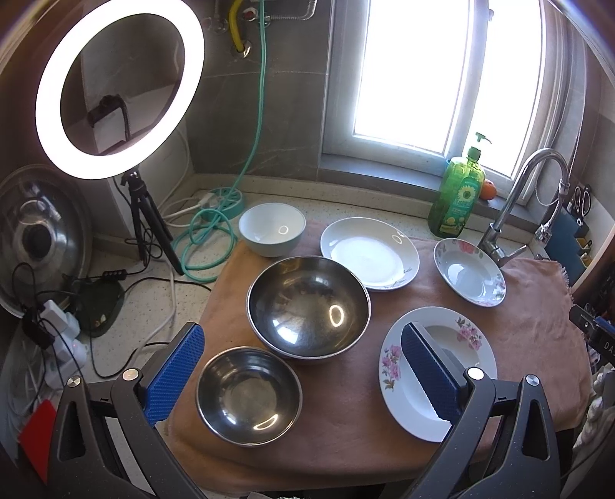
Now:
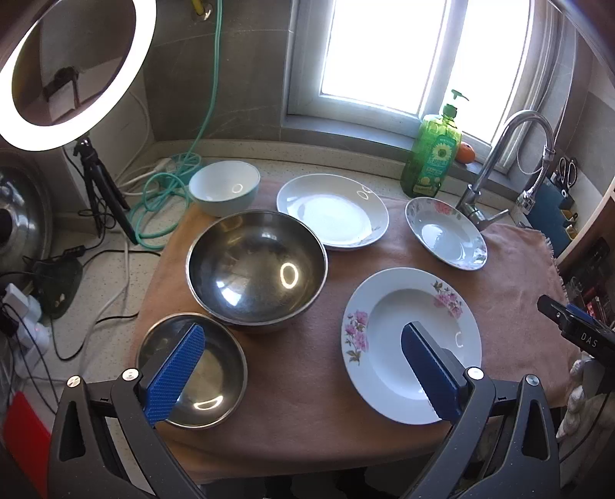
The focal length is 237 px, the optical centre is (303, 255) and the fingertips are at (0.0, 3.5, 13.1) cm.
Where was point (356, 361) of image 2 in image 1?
[390, 388]
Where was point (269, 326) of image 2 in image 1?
[319, 360]
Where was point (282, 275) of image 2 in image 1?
[330, 315]
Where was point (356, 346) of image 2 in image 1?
[390, 375]
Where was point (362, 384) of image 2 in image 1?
[395, 407]
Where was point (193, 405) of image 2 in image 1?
[250, 426]
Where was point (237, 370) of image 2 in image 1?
[292, 396]
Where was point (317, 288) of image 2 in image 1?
[361, 327]
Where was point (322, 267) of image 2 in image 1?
[366, 309]
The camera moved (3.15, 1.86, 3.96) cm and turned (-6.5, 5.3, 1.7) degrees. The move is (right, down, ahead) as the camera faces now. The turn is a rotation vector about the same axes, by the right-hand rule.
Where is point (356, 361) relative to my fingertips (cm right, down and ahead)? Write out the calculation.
Match in image 1: (390, 388)
Lens distortion: too large to triangulate
Estimated depth: about 22.2 cm
Right of the camera: about 5.4 cm
Down from the camera: about 10.9 cm
Offset = (right, down, depth) - fingertips = (5.4, 10.9, 22.2) - (0.0, 3.5, 13.1) = (5.4, 7.4, 9.1) cm
Between the fingers? no
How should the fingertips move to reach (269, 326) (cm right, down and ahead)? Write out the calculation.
Match in image 1: (319, 360)
Lens distortion: too large to triangulate
Estimated depth: about 19.6 cm
Right of the camera: about -2.9 cm
Down from the camera: about 6.2 cm
Offset = (right, down, depth) - fingertips = (-2.9, 6.2, 19.6) - (0.0, 3.5, 13.1) = (-2.9, 2.7, 6.5) cm
Between the fingers? no
